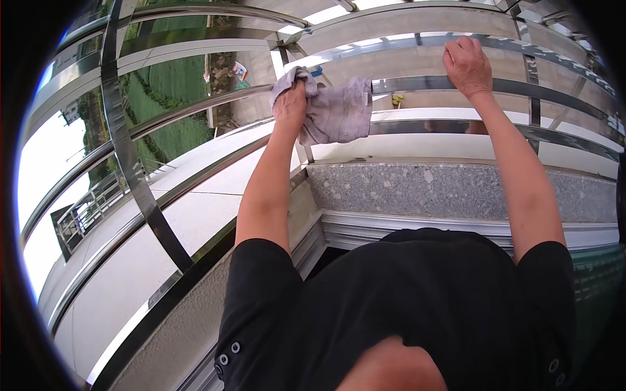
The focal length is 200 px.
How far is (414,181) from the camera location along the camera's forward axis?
1.370 ft

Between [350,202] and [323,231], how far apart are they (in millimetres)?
130

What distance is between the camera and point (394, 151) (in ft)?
1.995

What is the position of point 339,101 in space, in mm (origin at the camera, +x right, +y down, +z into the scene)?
(30, -220, 424)

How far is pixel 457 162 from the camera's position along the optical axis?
1.158 feet

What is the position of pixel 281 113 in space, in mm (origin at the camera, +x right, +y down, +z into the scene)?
(-98, -185, 406)

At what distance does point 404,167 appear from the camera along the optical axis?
415mm

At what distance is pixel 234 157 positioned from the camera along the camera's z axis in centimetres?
34.6

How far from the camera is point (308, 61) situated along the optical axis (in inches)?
16.95

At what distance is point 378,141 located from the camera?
0.665m

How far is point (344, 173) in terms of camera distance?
492 millimetres

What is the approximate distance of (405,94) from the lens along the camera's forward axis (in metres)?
4.373

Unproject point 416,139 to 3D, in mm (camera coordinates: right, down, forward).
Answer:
(290, -187, 578)
